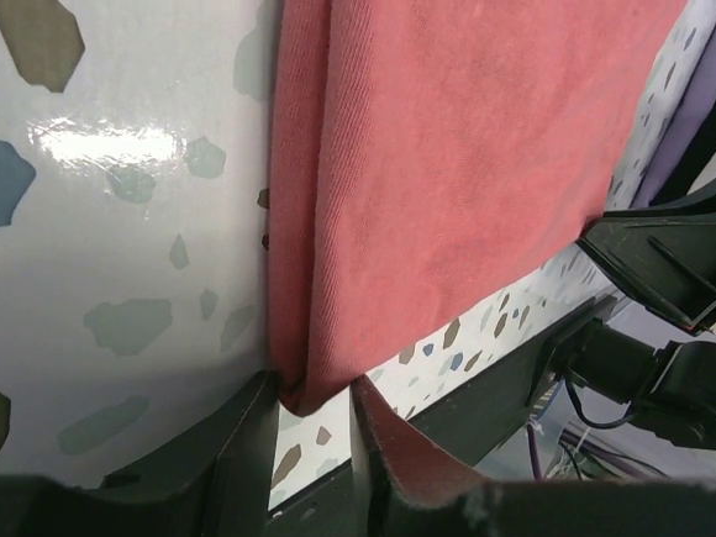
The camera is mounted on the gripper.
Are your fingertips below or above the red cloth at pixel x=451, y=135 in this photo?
The fingertips appear below the red cloth at pixel x=451, y=135 in the photo.
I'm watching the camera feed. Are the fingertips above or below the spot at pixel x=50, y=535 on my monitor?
The fingertips appear above the spot at pixel x=50, y=535 in the photo.
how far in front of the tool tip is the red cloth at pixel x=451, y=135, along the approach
4.9 centimeters along the approach axis.
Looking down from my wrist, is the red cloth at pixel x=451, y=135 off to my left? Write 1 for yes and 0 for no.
0
